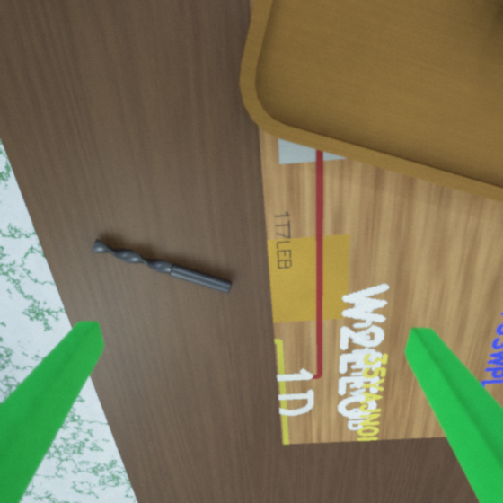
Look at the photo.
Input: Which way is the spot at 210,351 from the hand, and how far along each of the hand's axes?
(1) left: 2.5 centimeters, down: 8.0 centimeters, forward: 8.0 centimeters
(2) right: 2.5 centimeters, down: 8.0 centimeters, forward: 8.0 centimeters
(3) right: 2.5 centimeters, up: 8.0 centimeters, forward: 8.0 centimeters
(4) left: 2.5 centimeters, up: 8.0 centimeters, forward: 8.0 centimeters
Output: 1
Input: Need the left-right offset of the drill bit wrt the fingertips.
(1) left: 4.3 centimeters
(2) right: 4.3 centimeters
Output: 1
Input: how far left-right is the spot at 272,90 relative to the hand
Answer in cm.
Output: right: 0.6 centimeters
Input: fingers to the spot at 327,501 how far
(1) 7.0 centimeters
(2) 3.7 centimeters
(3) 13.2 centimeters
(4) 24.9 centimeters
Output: 4
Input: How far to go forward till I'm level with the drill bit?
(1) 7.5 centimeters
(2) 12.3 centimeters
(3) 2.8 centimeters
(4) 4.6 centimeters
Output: 1
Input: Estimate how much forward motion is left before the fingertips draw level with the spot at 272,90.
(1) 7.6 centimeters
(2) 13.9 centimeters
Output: 1
